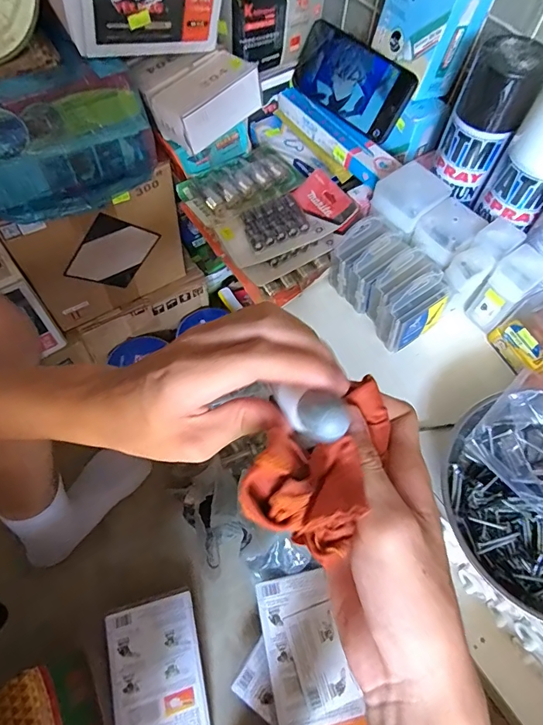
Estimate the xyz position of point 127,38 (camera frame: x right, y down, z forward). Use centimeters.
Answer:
(-14.4, -32.5, 42.1)

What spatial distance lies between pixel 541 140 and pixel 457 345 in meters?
0.20

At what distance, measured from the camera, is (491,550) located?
36.1 cm

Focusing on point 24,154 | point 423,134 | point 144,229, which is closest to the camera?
point 24,154

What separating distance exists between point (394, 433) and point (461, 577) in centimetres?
52.3

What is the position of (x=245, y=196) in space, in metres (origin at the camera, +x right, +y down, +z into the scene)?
(-0.030, -0.191, 0.484)

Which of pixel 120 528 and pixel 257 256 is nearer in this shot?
pixel 257 256

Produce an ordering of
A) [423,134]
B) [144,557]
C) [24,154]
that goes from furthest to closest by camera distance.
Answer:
1. [144,557]
2. [423,134]
3. [24,154]

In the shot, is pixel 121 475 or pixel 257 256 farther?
pixel 121 475

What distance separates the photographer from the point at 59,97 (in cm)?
40.7

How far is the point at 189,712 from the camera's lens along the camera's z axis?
580 mm

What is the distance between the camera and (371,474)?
0.20 m

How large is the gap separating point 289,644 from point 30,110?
69.1 centimetres

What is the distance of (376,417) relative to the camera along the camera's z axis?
220 millimetres

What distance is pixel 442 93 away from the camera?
0.48 metres

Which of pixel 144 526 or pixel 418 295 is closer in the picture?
pixel 418 295

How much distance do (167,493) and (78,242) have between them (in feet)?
1.42

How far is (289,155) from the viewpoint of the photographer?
1.802 feet

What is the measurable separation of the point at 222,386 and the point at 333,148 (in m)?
0.42

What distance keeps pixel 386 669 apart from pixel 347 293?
14.47 inches

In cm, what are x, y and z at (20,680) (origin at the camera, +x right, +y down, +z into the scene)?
(-26.4, 33.3, 44.1)

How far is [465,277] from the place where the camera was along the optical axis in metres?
0.42

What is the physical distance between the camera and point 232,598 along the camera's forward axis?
656mm
